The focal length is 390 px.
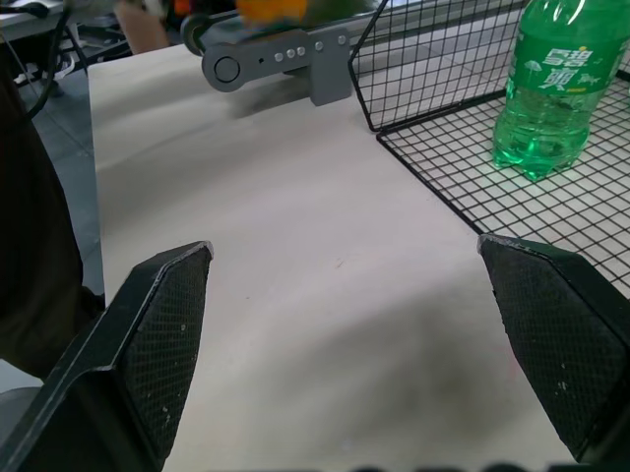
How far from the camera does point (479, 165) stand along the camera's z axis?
11.68 inches

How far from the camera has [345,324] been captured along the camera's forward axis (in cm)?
20.6

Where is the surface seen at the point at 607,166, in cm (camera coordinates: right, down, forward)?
(21.7, -4.9, 28.0)

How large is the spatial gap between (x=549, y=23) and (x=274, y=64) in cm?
20.6

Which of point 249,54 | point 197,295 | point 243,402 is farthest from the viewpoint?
point 249,54

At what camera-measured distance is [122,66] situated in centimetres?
51.9

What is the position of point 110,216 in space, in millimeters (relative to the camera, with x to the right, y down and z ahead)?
(-150, -13, 290)

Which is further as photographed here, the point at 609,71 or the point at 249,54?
the point at 249,54

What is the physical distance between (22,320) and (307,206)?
714mm

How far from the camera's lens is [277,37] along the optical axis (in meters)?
0.326

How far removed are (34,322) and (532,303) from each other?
0.882 m

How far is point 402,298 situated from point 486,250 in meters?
0.119

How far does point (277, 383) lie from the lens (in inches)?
7.26

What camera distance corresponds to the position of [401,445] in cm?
16.2

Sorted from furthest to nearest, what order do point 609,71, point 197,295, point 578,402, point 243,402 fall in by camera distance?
point 609,71, point 243,402, point 197,295, point 578,402

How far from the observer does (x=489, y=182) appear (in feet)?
0.925

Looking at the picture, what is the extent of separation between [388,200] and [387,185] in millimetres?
17

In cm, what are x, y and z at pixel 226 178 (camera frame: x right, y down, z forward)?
(-6.6, -4.5, 31.0)

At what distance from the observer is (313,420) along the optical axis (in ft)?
0.561

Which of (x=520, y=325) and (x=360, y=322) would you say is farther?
(x=360, y=322)

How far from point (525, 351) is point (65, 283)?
86.7cm

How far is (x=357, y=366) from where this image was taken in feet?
0.617

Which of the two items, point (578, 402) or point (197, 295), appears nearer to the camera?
point (578, 402)
